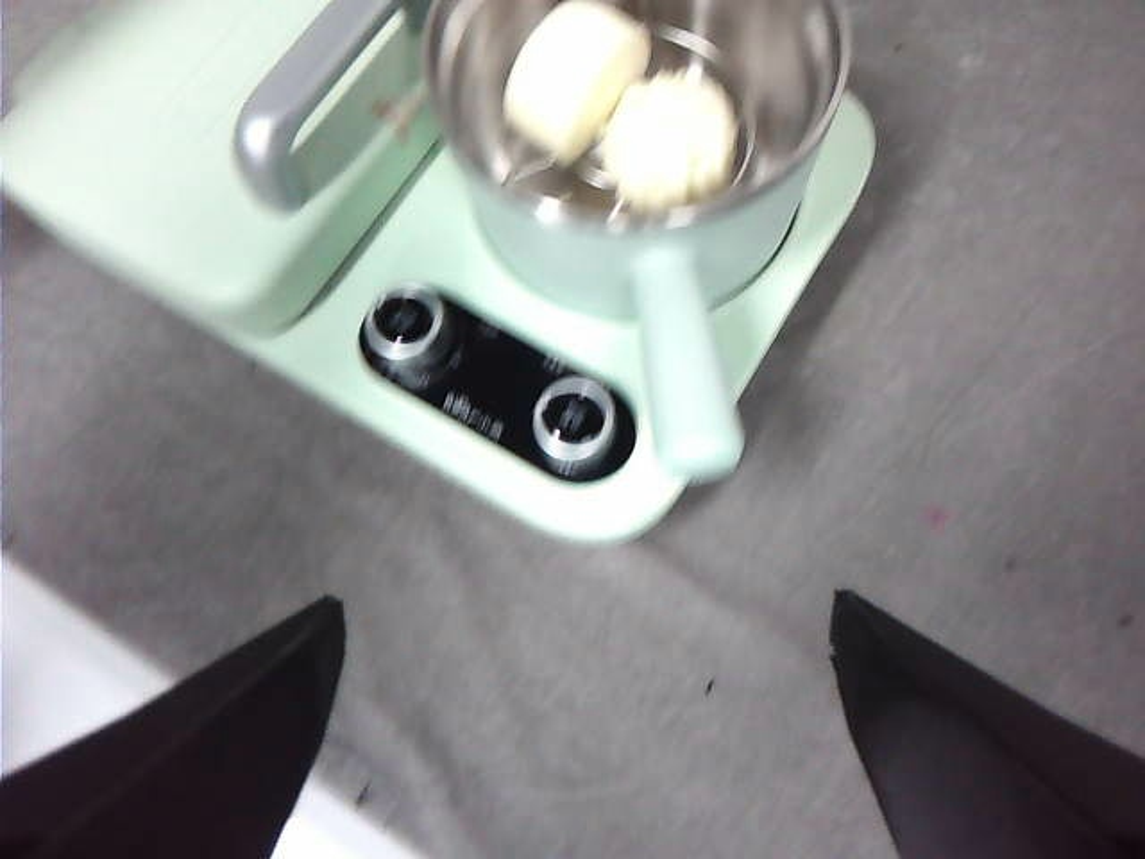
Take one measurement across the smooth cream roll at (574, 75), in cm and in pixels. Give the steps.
True size ≈ 4.1 cm
Edges: (528, 40), (614, 106)
Size in the image = √((614 − 528)² + (106 − 40)²) = 108 px
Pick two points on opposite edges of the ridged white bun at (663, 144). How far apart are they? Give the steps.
True size ≈ 5.2 cm
Edges: (605, 167), (734, 118)
Size in the image = √((734 − 605)² + (167 − 118)²) = 138 px
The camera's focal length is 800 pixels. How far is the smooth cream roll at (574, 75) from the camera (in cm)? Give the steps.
Depth = focal length × true size ÷ size in the image = 800 × 4.1 ÷ 108 = 30.4 cm
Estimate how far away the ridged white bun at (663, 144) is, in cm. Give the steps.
Depth = focal length × true size ÷ size in the image = 800 × 5.2 ÷ 138 = 30.1 cm
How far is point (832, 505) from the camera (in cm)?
38.3
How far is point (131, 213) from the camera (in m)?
0.346
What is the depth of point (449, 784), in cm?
35.3
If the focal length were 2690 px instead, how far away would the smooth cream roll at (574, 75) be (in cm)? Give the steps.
Depth = focal length × true size ÷ size in the image = 2690 × 4.1 ÷ 108 = 102.1 cm
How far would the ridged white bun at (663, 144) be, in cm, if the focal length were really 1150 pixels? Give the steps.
Depth = focal length × true size ÷ size in the image = 1150 × 5.2 ÷ 138 = 43.3 cm
